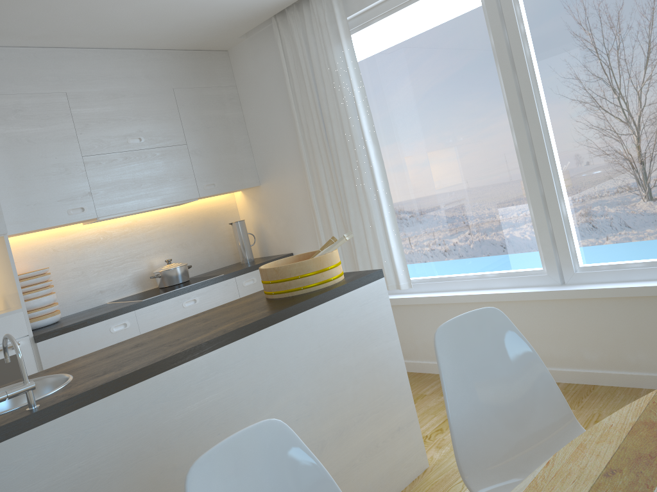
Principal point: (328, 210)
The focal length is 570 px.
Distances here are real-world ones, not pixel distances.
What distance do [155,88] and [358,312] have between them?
2608mm

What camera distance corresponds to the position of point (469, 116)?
3.41 metres

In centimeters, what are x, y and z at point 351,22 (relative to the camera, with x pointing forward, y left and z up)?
(385, -15, 128)

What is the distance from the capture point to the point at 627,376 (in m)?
2.95

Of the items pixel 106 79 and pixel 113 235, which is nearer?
pixel 106 79

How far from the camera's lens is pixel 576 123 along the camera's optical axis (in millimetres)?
2991

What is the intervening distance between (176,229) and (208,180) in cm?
52

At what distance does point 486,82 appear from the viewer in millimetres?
3296

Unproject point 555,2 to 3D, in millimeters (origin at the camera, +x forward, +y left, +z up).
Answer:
(2951, -1179, 1082)

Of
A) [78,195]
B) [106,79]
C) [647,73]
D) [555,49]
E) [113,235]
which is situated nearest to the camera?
[647,73]

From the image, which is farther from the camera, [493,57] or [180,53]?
[180,53]

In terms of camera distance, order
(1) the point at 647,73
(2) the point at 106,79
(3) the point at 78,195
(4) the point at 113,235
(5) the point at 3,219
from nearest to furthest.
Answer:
(1) the point at 647,73 → (5) the point at 3,219 → (3) the point at 78,195 → (2) the point at 106,79 → (4) the point at 113,235

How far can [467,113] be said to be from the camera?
3415 millimetres

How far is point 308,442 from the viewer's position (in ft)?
7.13

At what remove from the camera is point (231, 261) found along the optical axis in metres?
4.90

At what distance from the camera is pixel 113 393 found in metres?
1.70

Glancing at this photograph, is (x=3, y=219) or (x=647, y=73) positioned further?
(x=3, y=219)

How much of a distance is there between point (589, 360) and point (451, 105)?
1.65 meters

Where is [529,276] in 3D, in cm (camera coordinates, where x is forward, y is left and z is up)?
(330, -117, -38)

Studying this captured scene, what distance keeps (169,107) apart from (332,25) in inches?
54.1

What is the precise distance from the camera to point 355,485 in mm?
2309

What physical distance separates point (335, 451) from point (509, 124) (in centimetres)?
201

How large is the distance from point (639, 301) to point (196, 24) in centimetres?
321
